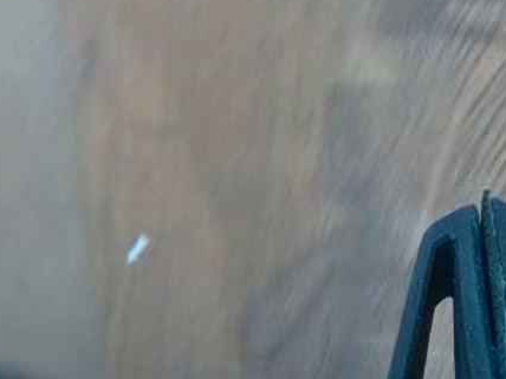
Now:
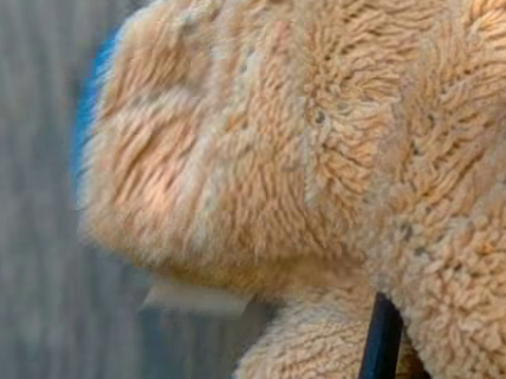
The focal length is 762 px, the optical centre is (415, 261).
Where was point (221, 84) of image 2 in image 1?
out of view
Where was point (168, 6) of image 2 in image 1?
out of view
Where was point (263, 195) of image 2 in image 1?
out of view
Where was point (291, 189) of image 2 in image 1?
out of view
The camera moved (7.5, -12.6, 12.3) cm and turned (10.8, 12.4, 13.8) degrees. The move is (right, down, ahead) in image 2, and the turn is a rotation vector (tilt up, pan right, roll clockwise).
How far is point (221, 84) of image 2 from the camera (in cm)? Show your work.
Same point in image 1: out of view, so can't triangulate
Depth ≈ 12.4 cm
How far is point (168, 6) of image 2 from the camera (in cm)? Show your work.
Same point in image 1: out of view, so can't triangulate
Depth ≈ 13.3 cm
